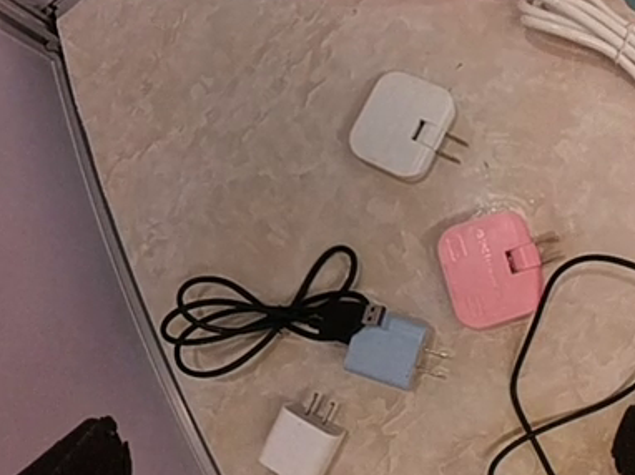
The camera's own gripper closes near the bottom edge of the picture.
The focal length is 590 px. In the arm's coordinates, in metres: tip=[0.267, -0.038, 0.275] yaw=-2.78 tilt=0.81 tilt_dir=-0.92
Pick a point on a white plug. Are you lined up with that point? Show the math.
White plug: pixel (404, 120)
Where the gripper would land, going straight down: (494, 368)
Gap right in the image ≈ -0.046 m
Gap up in the image ≈ 0.161 m
Image right, in the arm's axes = (cos(yaw), sin(yaw)) = (cos(-2.78), sin(-2.78)) = (-0.935, -0.354)
Image up, in the arm's axes = (-sin(yaw), cos(yaw)) = (0.354, -0.935)
Move = gap right × image right + gap up × image up = -0.046 × (-0.935, -0.354) + 0.161 × (0.354, -0.935) = (0.100, -0.134) m
New position = tip + move = (0.267, -0.038) + (0.100, -0.134) = (0.367, -0.172) m
Distance to move = √(0.100² + (-0.134)²) = 0.167 m
Lined up (within 0.02 m)? 0.167 ≥ 0.02, so no
